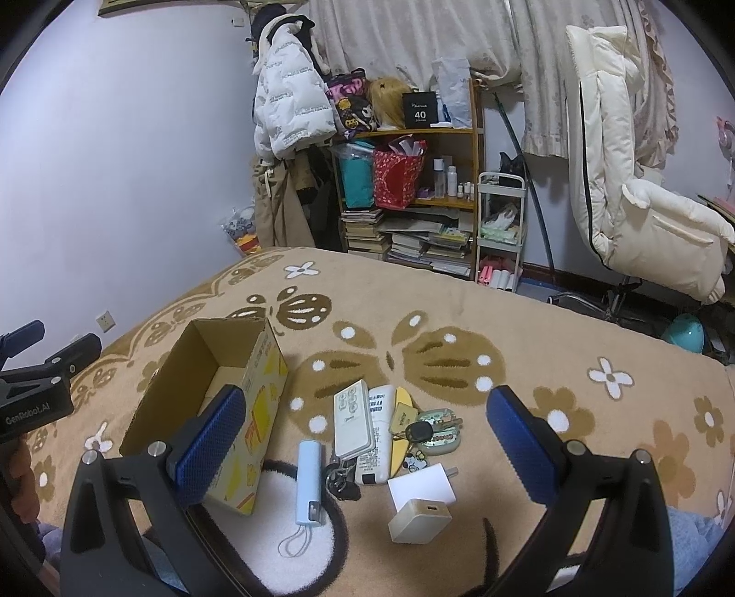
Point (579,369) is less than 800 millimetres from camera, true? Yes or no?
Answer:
yes
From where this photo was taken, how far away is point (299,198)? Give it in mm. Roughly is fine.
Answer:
1394 millimetres
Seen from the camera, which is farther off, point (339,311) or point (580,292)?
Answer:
point (580,292)
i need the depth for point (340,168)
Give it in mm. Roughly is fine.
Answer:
1244 millimetres
